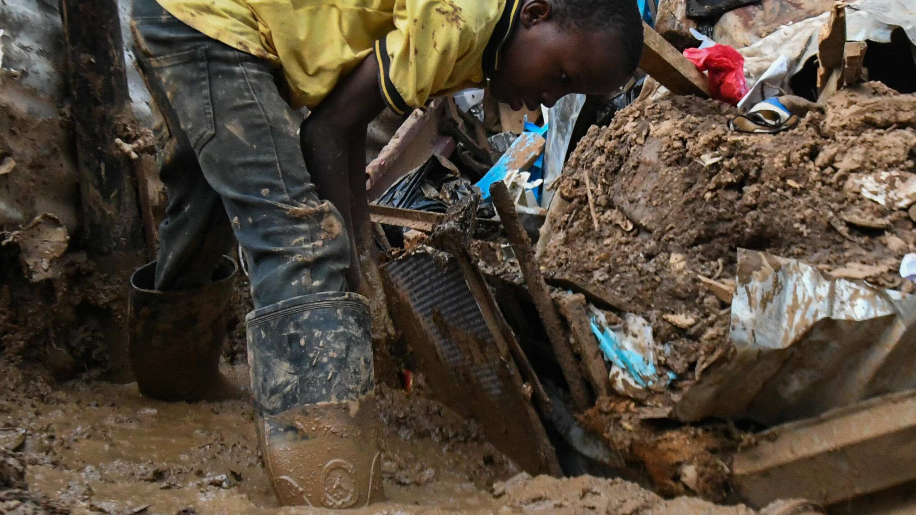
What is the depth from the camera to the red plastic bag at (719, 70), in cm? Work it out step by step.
Edge pixels: (699, 46), (737, 104)
Real size parallel to the image plane ~ 27.6 cm
Size in the image = sqrt((737 - 699)**2 + (104 - 46)**2) = 69 px
Focal length ~ 970 px
Distance from the camera = focal length * real size / size in the image = 970 * 27.6 / 69 = 388.0 cm
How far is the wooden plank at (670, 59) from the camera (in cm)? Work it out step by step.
Edge pixels: (643, 39), (709, 95)
Real size parallel to the image plane ~ 32.2 cm
Size in the image = sqrt((709 - 643)**2 + (95 - 39)**2) = 87 px
Distance from the camera = focal length * real size / size in the image = 970 * 32.2 / 87 = 359.0 cm
